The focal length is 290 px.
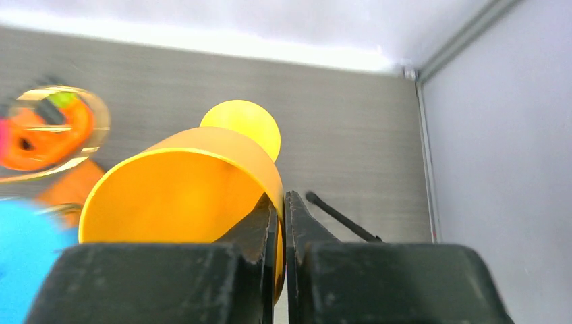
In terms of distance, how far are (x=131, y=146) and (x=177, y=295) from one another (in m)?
0.548

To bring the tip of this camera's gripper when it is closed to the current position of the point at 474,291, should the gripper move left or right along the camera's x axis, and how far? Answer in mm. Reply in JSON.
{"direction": "right", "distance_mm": 24}

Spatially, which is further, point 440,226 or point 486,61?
point 440,226

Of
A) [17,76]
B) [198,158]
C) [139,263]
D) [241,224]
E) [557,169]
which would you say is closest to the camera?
[139,263]

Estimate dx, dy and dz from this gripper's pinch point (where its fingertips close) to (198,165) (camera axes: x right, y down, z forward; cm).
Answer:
(-4.7, -1.6, 1.5)

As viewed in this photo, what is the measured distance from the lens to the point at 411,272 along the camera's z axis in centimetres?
3.3

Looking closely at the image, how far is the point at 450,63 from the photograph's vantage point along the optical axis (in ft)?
1.976

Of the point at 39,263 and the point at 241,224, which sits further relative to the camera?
the point at 39,263

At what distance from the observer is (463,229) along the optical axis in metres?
0.541

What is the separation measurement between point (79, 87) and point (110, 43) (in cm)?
10.6

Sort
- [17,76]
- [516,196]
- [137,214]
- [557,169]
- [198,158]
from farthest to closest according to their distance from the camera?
[17,76] → [516,196] → [557,169] → [198,158] → [137,214]

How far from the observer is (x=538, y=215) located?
1.354 ft

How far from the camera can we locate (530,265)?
1.378ft

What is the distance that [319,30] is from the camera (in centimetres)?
56.8

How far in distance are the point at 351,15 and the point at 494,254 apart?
0.481 meters

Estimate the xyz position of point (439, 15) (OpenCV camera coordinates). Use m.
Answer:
(0.276, -0.268, 0.525)

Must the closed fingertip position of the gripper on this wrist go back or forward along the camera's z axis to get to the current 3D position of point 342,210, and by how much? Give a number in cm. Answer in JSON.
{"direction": "forward", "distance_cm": 39.5}

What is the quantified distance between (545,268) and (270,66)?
563 mm

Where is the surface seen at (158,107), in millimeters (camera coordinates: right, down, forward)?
(-239, -102, 539)

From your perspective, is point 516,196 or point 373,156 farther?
point 373,156

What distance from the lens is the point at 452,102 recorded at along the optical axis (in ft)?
1.938

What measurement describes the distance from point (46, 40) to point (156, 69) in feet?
0.666

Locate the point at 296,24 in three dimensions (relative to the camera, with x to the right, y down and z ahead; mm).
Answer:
(17, -263, 553)

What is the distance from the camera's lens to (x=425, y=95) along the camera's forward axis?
0.659 metres

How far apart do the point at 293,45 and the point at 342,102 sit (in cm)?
15.7

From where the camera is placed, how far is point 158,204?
149 millimetres

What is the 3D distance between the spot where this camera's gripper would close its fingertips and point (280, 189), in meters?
0.022
